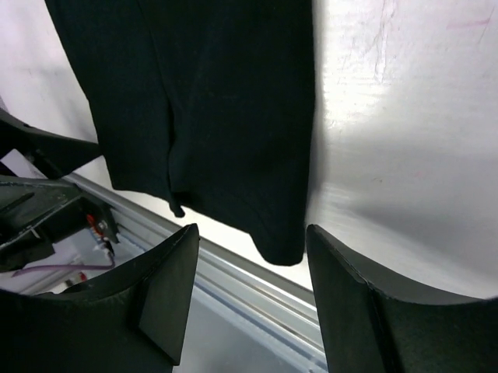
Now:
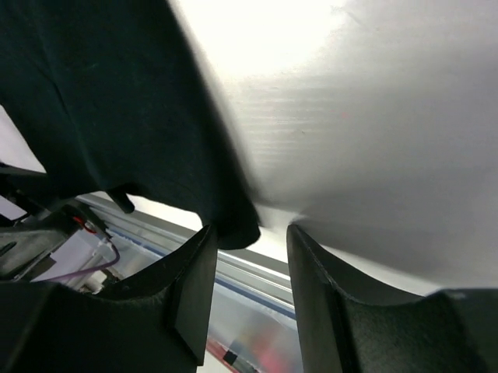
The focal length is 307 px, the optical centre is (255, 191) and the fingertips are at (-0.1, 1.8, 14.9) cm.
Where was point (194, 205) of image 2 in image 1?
[250, 224]
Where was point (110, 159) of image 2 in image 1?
[198, 166]
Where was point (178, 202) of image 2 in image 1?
[231, 218]
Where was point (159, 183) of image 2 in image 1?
[220, 197]
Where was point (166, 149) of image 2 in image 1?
[254, 170]
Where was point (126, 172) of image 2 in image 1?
[198, 180]
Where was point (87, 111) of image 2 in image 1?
[206, 125]
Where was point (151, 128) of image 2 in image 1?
[258, 150]
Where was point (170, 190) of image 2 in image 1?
[228, 205]
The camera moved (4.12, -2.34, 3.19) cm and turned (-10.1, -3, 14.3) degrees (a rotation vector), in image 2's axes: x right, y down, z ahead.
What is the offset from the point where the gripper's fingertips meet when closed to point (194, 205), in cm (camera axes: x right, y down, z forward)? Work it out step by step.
Match in image 1: (250, 224)
Lens distortion: small
Without the rotation = (250, 224) rotated by (10.1, 3, -14.3) degrees = (268, 168)
Shift in x = 268 - 194 = 74 px
Pixels from centre = 268 - 255 = 13 px
Depth = (focal length * move right - pixels from centre * move ahead) / shift = (307 * 4.12 - 13 * 3.19) / 74 = (1264.84 - 41.47) / 74 = 1223.37 / 74 = 16.5 cm
Right of the camera = (x - centre x) * depth / focal length = (194 - 255) * 16.5 / 307 = -3.3 cm
Down from the camera = (y - centre y) * depth / focal length = (205 - 191) * 16.5 / 307 = 0.8 cm
From the fingertips = (right, down, depth) - fingertips = (-3.3, 0.8, 16.5) - (-0.1, 1.8, 14.9) = (-3.2, -1.0, 1.6) cm
Is that point where the fingertips would close? no
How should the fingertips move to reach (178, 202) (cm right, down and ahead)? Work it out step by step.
Match in image 1: (231, 218)
Lens distortion: small
Without the rotation = (231, 218) rotated by (10.1, 3, -14.3) degrees = (248, 167)
Shift in x = 248 - 178 = 70 px
Pixels from centre = 248 - 255 = -7 px
Depth = (focal length * move right - pixels from centre * move ahead) / shift = (307 * 4.12 - (-7) * 3.19) / 70 = (1264.84 - (-22.33)) / 70 = 1287.17 / 70 = 18.4 cm
Right of the camera = (x - centre x) * depth / focal length = (178 - 255) * 18.4 / 307 = -4.6 cm
Down from the camera = (y - centre y) * depth / focal length = (202 - 191) * 18.4 / 307 = 0.7 cm
From the fingertips = (right, down, depth) - fingertips = (-4.6, 0.7, 18.4) - (-0.1, 1.8, 14.9) = (-4.5, -1.1, 3.5) cm
Is that point where the fingertips would close? no
